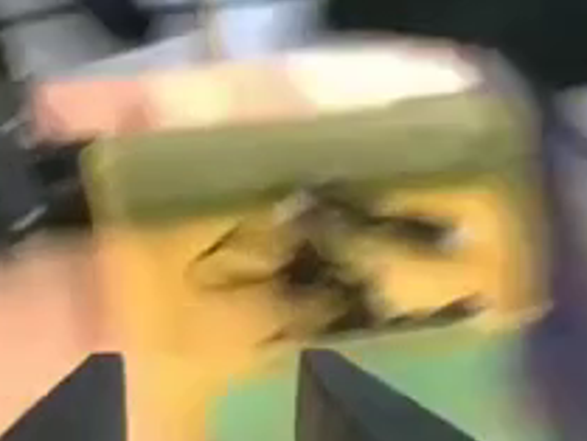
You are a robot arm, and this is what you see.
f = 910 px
Measured from the camera, the closer of the spot at pixel (391, 141) and the spot at pixel (181, 374) is the spot at pixel (181, 374).
Subtracting the depth of the spot at pixel (279, 405) from that of the spot at pixel (338, 116) gives 18.3 centimetres.
From where the picture was taken, the spot at pixel (344, 153) is about 57.7 centimetres away.
Seen from the camera, the spot at pixel (487, 133) lies at a depth of 59.4 centimetres.
